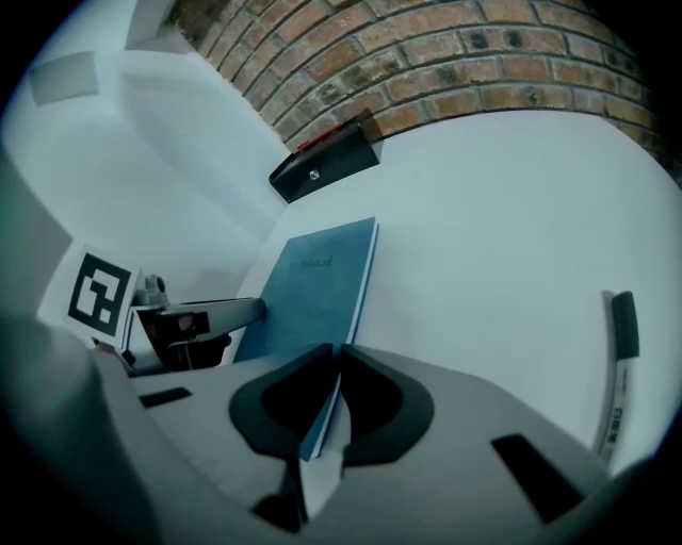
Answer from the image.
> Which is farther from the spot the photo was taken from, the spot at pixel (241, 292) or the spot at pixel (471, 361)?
The spot at pixel (241, 292).
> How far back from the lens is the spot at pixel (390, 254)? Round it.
0.14 metres.
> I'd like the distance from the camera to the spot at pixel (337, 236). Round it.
0.18 metres.
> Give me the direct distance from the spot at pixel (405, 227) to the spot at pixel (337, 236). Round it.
0.07 metres.
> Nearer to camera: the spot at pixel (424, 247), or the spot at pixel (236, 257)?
The spot at pixel (424, 247).
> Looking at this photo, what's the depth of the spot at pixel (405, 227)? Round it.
0.15 metres.
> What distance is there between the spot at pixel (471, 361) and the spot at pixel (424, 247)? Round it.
0.09 metres.
